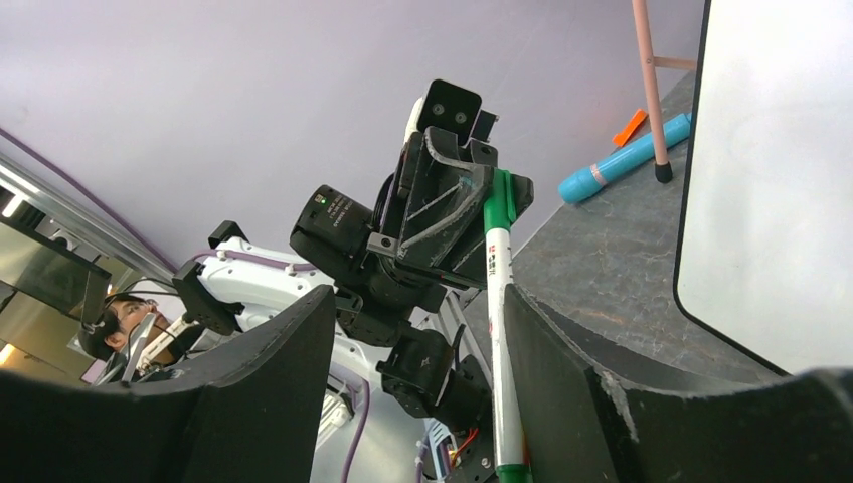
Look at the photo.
Centering the tool tip on the whiteboard near (765, 249) calls for a sideways translation of 24.7 cm right.
The z-distance from the camera to the whiteboard near (765, 249) is 30.9 cm.
